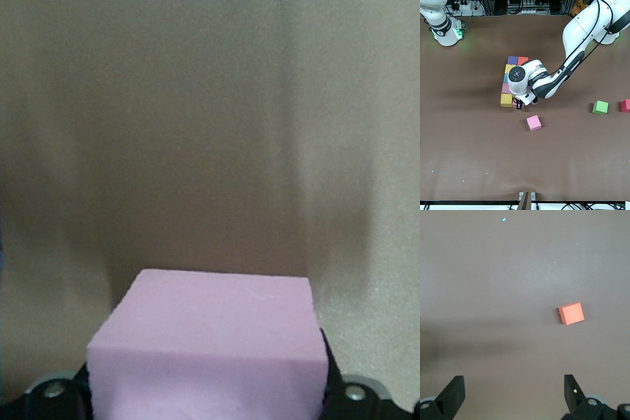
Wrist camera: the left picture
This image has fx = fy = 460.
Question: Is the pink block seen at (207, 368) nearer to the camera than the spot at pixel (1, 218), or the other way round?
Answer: the pink block seen at (207, 368)

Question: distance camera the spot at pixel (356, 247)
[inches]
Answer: 6.4in

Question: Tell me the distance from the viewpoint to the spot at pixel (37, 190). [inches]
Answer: 6.9in

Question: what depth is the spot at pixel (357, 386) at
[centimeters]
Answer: 11.7cm

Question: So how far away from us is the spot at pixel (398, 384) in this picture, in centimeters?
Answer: 17.1cm

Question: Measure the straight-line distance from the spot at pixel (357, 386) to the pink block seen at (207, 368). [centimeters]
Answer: 4.0cm

